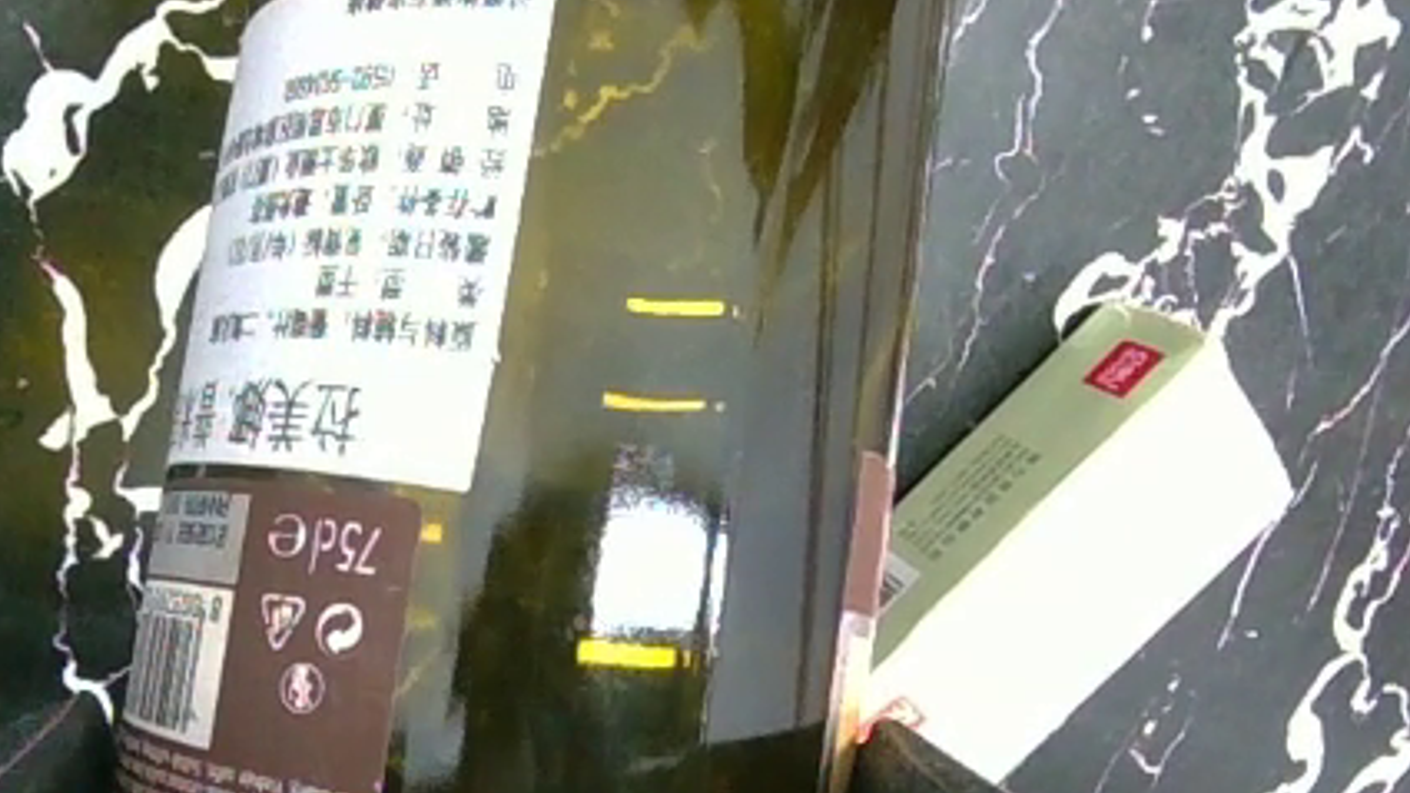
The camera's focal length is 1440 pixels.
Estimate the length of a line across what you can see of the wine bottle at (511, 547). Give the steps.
True size ≈ 6.2 cm
Opposite edges: (163, 495), (872, 601)
Size in pixels = sqrt((872 - 163)^2 + (601 - 495)^2) = 717 px
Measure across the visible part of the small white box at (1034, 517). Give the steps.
True size ≈ 6.0 cm
Opposite edges: (962, 445), (1152, 635)
Size in pixels = sqrt((1152 - 962)^2 + (635 - 445)^2) = 269 px
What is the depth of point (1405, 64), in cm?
31.0
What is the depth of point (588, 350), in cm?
11.2
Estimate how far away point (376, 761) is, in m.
0.11
